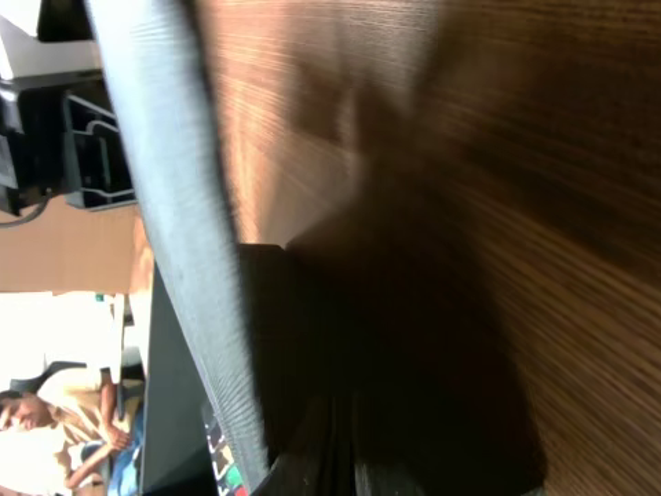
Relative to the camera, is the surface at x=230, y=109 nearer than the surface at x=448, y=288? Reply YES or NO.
NO
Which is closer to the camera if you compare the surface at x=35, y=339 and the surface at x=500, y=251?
The surface at x=500, y=251
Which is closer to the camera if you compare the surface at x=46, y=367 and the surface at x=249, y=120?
The surface at x=249, y=120
